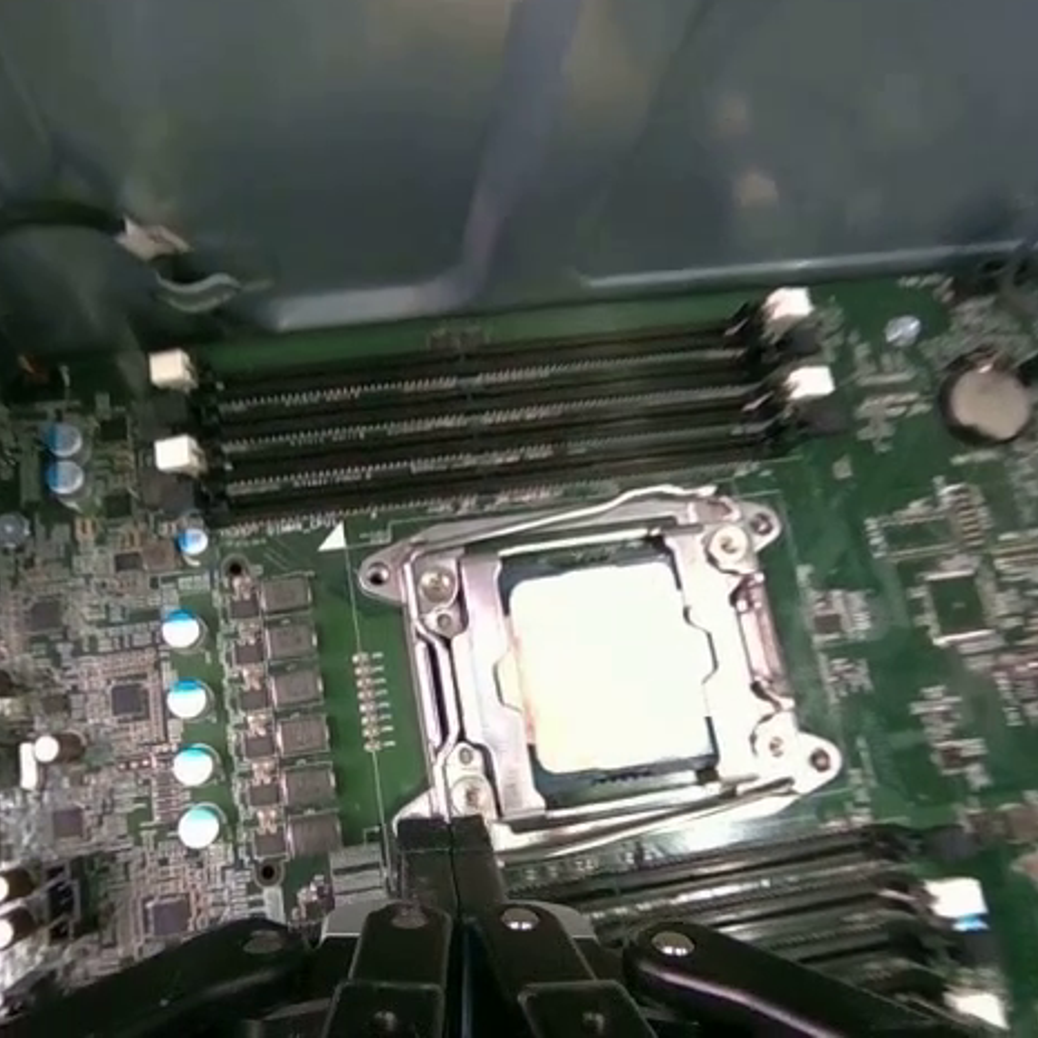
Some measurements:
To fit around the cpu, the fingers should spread 2 inches.
